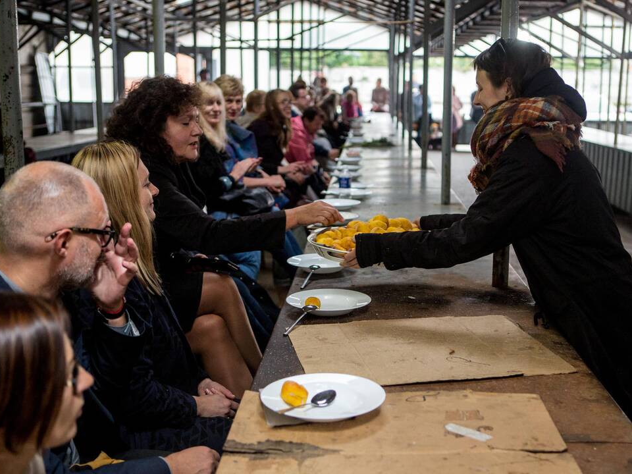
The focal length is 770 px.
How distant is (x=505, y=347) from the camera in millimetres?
1984

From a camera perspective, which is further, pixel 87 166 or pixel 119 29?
pixel 119 29

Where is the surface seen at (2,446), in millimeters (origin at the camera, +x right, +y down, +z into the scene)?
(-444, 297, 1089)

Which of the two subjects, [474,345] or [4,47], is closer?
[474,345]

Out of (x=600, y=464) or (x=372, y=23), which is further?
(x=372, y=23)

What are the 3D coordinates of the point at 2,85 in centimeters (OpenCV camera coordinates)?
(-113, -55, 278)

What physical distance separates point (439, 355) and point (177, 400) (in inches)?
32.9

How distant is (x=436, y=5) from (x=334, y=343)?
12291 millimetres

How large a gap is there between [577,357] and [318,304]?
0.75 metres

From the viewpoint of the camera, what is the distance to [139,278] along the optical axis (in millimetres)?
2454

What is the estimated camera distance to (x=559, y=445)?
1.41 metres

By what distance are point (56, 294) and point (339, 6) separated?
24760 mm

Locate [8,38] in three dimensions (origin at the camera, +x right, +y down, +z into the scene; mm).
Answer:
(-1091, -705, 2734)

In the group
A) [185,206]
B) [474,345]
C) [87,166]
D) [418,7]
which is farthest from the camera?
[418,7]

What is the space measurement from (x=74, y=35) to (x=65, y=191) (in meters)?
21.0

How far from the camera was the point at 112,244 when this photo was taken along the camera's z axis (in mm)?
1923

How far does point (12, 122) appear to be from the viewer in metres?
2.78

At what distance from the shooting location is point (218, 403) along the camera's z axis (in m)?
2.43

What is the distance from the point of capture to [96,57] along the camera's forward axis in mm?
9212

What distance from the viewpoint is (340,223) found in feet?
11.9

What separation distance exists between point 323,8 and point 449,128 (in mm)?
21117

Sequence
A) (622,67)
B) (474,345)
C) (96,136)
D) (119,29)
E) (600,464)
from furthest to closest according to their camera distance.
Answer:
(119,29), (96,136), (622,67), (474,345), (600,464)

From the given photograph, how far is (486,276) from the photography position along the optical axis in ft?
9.27
